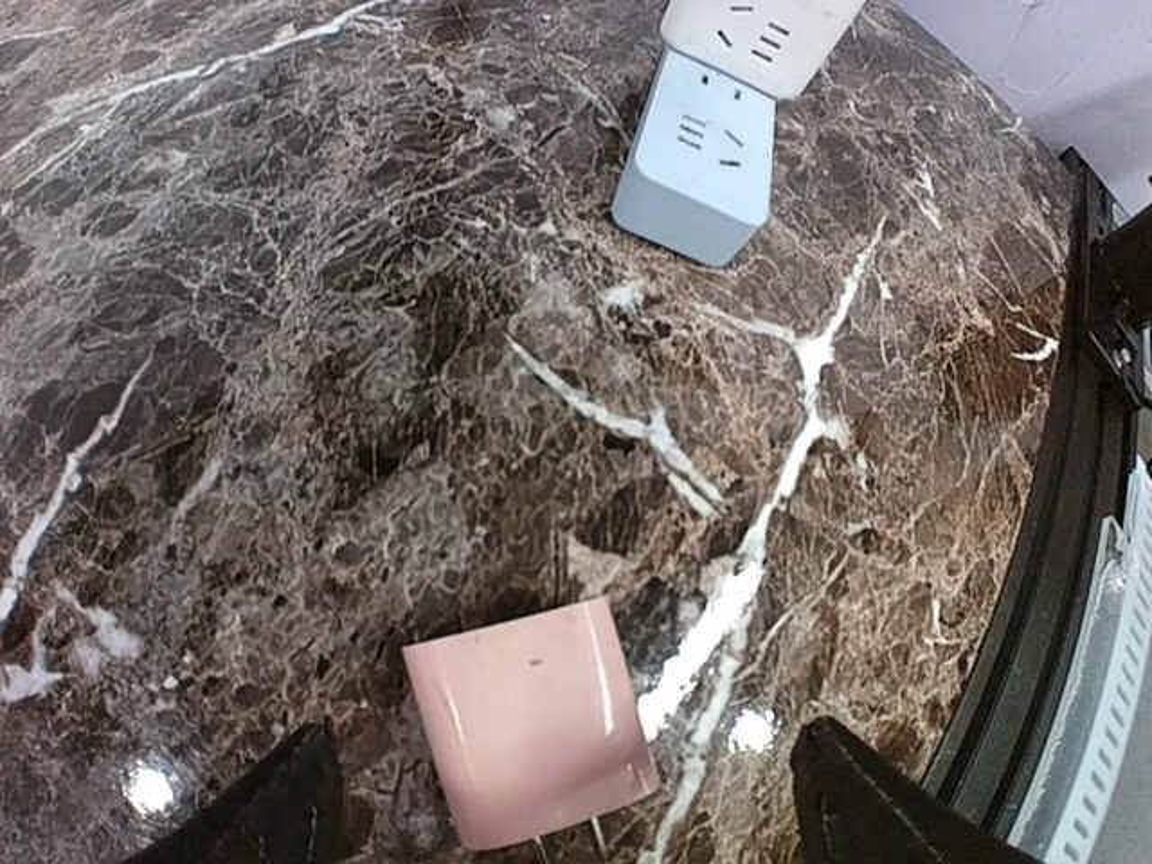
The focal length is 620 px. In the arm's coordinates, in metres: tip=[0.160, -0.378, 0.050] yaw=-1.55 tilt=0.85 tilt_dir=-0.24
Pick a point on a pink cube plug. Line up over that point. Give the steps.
Pink cube plug: at (531, 720)
Where the gripper would land: (556, 753)
Gap right in the image ≈ -0.005 m
Gap up in the image ≈ 0.007 m
Image right, in the arm's axes = (cos(yaw), sin(yaw)) = (cos(-1.55), sin(-1.55)) = (0.021, -1.000)
Image up, in the arm's axes = (-sin(yaw), cos(yaw)) = (1.000, 0.021)
Move = gap right × image right + gap up × image up = -0.005 × (0.021, -1.000) + 0.007 × (1.000, 0.021) = (0.007, 0.005) m
Target = tip + move = (0.160, -0.378) + (0.007, 0.005) = (0.167, -0.373) m
Length of the move = √(0.007² + 0.005²) = 0.009 m
Lined up before the move (within 0.02 m)? 0.009 < 0.02, so yes
